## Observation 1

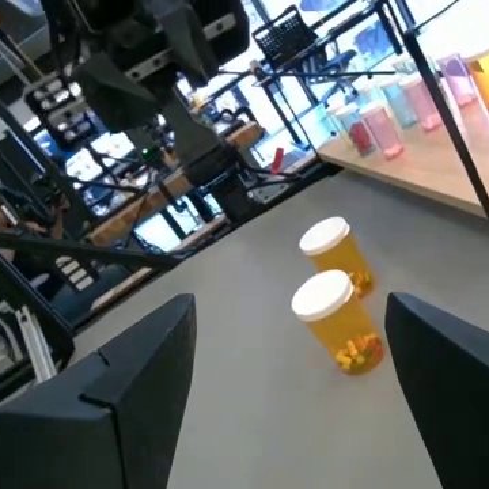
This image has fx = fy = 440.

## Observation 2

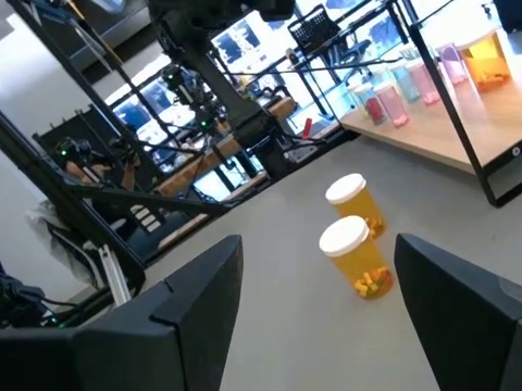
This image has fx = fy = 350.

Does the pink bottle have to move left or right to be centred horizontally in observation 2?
left
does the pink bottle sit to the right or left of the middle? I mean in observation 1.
right
